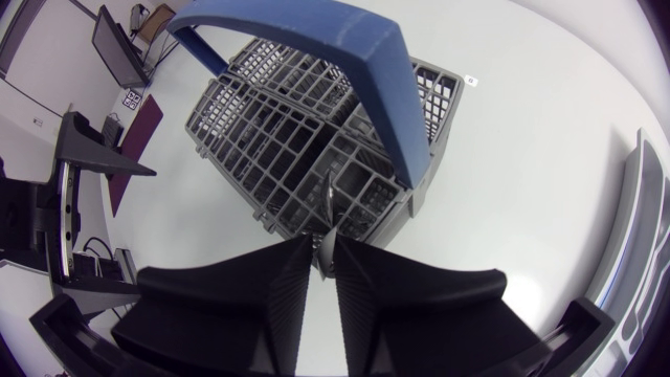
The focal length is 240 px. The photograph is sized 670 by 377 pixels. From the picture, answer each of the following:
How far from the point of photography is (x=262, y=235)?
0.282m

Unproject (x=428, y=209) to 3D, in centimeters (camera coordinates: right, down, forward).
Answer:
(10.3, 3.4, 22.1)

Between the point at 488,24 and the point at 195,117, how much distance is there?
0.433 m

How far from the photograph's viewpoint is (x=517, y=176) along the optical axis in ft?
0.629

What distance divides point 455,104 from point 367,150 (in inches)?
2.46

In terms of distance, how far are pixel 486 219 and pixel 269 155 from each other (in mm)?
209

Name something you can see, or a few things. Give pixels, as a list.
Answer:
- utensil (327,209)

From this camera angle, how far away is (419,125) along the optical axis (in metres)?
0.081

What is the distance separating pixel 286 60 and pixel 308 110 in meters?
0.067

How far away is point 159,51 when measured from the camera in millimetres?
776

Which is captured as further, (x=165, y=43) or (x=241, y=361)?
(x=165, y=43)

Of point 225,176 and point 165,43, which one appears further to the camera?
point 165,43

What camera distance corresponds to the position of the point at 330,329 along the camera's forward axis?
21.7cm

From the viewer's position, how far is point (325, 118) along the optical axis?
15.1 centimetres

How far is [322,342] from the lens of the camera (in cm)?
21.4

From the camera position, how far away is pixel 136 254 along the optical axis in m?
0.389

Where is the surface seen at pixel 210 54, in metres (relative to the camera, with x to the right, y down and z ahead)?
(-0.112, -0.119, 0.192)
